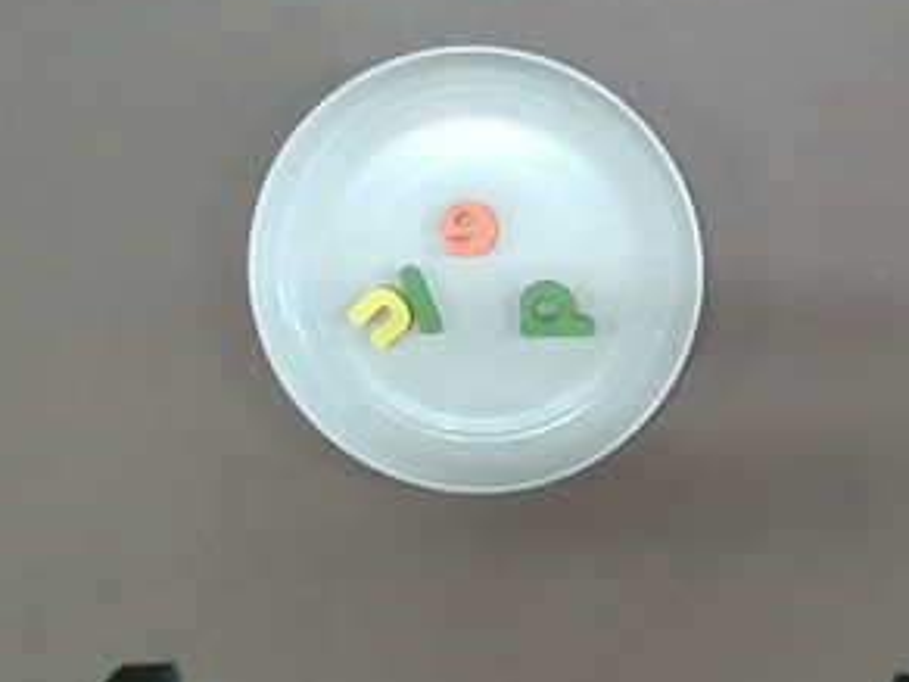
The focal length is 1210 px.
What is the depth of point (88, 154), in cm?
54.1
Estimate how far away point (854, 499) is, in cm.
57.1
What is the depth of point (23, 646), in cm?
57.3
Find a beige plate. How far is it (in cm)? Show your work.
Position in the image: (480, 412)
Opposite edges: (247, 270), (705, 270)
Size in pixels = 705 - 247 = 458 px
Physical size ≈ 20.0 cm
Distance from the camera = focal length · physical size / size in pixels = 1210 · 20.0 / 458 = 52.8 cm
